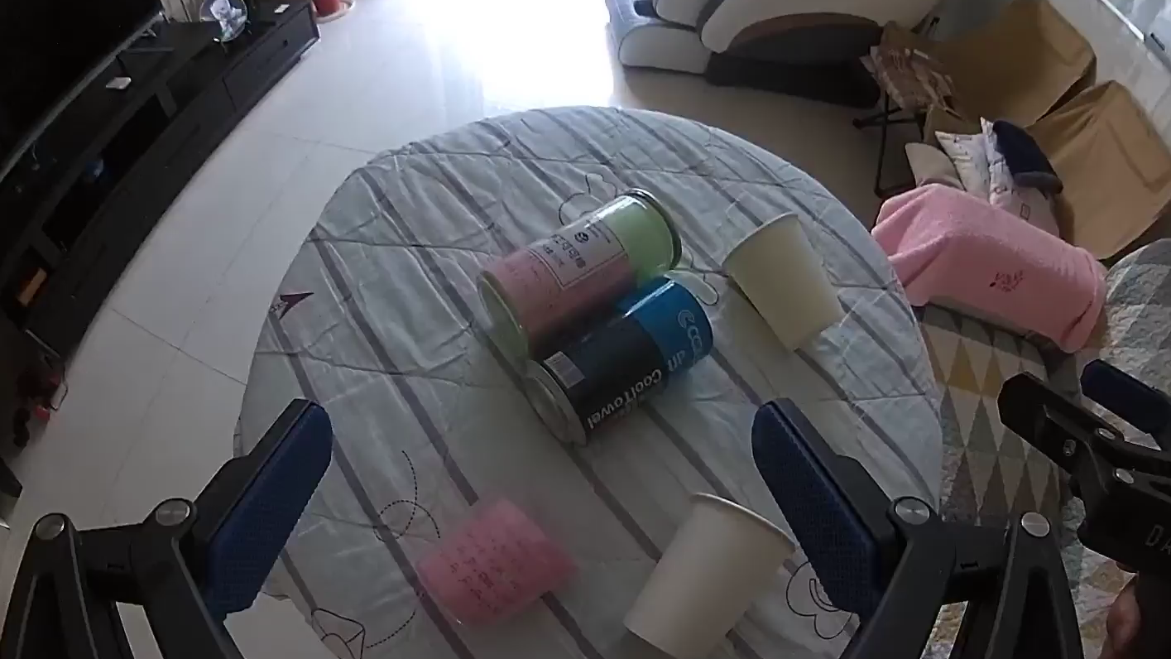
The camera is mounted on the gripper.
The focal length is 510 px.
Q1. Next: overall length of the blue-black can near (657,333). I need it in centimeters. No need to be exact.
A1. Approx. 12 cm.

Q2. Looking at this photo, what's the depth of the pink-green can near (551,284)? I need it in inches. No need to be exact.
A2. Approx. 12 in.

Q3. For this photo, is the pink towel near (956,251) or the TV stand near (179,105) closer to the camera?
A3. The pink towel.

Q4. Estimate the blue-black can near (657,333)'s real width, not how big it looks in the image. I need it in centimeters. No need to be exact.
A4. Approx. 5 cm.

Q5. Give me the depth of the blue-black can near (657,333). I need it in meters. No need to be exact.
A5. Approx. 0.29 m.

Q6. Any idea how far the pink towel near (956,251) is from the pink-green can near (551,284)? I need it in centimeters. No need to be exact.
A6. Approx. 77 cm.

